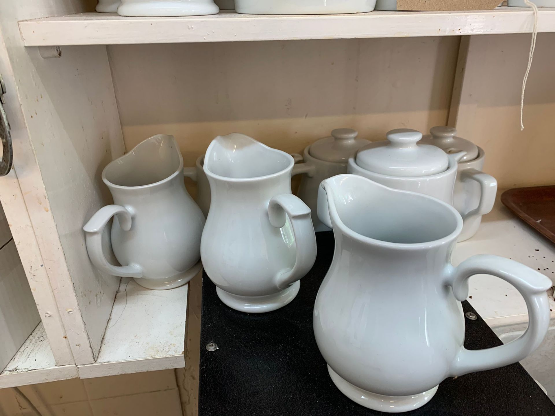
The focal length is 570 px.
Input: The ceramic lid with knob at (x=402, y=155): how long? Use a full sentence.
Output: Tip to tip, the ceramic lid with knob at (x=402, y=155) measures about 9.2 cm.
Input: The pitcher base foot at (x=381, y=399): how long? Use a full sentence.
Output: Tip to tip, the pitcher base foot at (x=381, y=399) measures about 7.7 cm.
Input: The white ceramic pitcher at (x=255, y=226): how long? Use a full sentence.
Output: Tip to tip, the white ceramic pitcher at (x=255, y=226) measures about 16.6 cm.
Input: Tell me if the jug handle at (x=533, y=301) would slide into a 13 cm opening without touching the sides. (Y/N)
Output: Y
